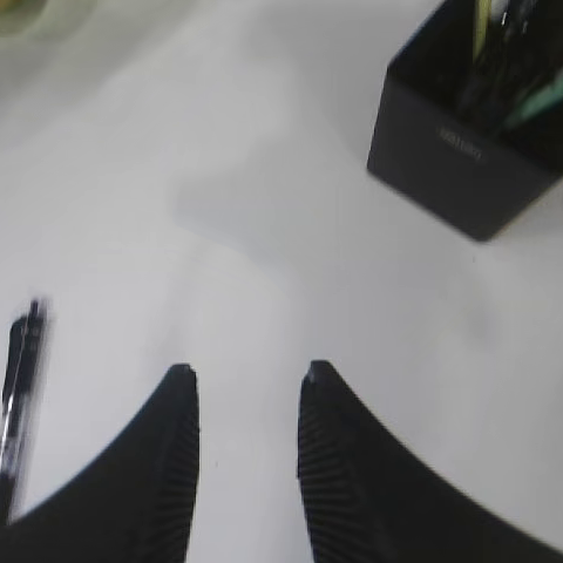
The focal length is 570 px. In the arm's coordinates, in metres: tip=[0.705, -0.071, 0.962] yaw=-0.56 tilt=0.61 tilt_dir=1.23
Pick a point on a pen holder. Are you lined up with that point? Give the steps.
Pen holder: pixel (475, 181)
Spot straight below the gripper: (289, 366)
Gap right in the image ≈ 0.082 m
Gap up in the image ≈ 0.075 m
Image right, in the arm's axes = (cos(yaw), sin(yaw)) = (cos(-0.56), sin(-0.56)) = (0.847, -0.531)
Image up, in the arm's axes = (-sin(yaw), cos(yaw)) = (0.531, 0.847)
Move = gap right * image right + gap up * image up = 0.082 * (0.847, -0.531) + 0.075 * (0.531, 0.847) = (0.109, 0.020) m
Target = tip + move = (0.705, -0.071) + (0.109, 0.020) = (0.814, -0.051) m
Distance to move = sqrt(0.109^2 + 0.020^2) = 0.111 m
Lined up (within 0.02 m)? 0.111 >= 0.02, so no
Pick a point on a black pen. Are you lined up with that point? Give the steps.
Black pen: pixel (27, 331)
Spot straight below the gripper: (289, 366)
Gap right in the image ≈ -0.137 m
Gap up in the image ≈ 0.019 m
Image right, in the arm's axes = (cos(yaw), sin(yaw)) = (cos(-0.56), sin(-0.56)) = (0.847, -0.531)
Image up, in the arm's axes = (-sin(yaw), cos(yaw)) = (0.531, 0.847)
Move = gap right * image right + gap up * image up = -0.137 * (0.847, -0.531) + 0.019 * (0.531, 0.847) = (-0.106, 0.089) m
Target = tip + move = (0.705, -0.071) + (-0.106, 0.089) = (0.599, 0.018) m
Distance to move = sqrt((-0.106)^2 + 0.089^2) = 0.138 m
Lined up (within 0.02 m)? 0.138 >= 0.02, so no
